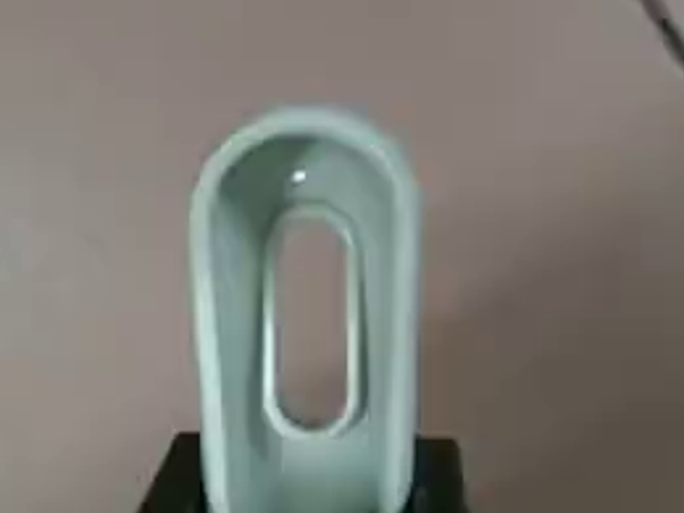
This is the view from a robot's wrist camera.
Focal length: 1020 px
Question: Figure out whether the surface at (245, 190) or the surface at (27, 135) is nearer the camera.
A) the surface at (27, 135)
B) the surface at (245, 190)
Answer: B

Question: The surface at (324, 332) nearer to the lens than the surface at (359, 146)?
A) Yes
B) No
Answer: B

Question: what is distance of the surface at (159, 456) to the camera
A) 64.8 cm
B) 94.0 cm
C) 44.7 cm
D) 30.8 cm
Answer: C

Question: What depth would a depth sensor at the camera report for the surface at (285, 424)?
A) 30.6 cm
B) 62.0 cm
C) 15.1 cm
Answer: C

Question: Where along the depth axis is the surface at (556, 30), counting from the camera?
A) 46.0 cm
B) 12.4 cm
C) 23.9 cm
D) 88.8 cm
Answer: A

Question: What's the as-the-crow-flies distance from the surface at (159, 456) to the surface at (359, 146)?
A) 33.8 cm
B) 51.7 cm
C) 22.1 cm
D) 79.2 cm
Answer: A

